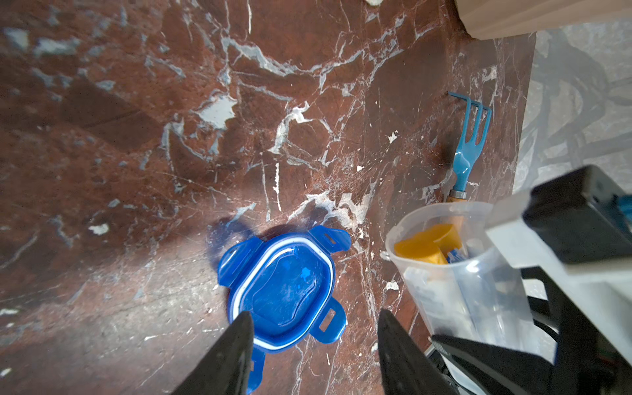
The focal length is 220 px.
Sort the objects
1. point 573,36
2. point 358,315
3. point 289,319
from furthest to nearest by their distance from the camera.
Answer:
point 573,36, point 358,315, point 289,319

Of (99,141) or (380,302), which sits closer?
(99,141)

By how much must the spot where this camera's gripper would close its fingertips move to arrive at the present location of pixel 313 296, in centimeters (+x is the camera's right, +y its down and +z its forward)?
(0.0, 2.7, 8.9)

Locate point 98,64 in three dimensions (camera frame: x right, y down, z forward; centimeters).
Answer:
(-9.2, -5.3, 9.5)

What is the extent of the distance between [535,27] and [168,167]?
1.120 feet

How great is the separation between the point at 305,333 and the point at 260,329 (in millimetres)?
39

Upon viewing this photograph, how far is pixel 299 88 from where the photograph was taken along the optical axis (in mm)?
150

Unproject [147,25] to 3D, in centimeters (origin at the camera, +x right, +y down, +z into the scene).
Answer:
(-7.7, -7.4, 10.1)

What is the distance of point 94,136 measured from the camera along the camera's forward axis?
9.8 cm

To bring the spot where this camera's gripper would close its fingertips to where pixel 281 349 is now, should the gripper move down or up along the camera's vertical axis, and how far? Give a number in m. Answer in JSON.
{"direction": "down", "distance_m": 0.057}

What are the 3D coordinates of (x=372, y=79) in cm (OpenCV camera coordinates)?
(4.9, -9.2, 18.6)

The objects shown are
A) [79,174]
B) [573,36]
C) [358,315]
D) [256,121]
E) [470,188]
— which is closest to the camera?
[79,174]

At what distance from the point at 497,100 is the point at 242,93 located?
1.316 ft

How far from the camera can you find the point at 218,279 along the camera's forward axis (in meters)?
0.138

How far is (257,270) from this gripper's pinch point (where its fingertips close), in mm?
60

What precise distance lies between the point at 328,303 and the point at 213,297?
0.094 m

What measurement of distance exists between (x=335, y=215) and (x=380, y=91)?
0.358 ft

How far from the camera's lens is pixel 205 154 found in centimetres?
12.4

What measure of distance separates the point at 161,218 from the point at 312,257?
10.4 centimetres

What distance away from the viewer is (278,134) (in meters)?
0.147

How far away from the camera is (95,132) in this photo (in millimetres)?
98

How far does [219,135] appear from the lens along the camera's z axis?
12.6 cm

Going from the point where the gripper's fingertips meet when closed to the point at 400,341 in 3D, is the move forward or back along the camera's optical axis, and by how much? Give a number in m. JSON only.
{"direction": "back", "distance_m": 0.021}

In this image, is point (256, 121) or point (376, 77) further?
point (376, 77)

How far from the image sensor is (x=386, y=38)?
18.7cm

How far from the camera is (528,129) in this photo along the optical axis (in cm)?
45.5

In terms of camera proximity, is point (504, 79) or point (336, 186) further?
point (504, 79)
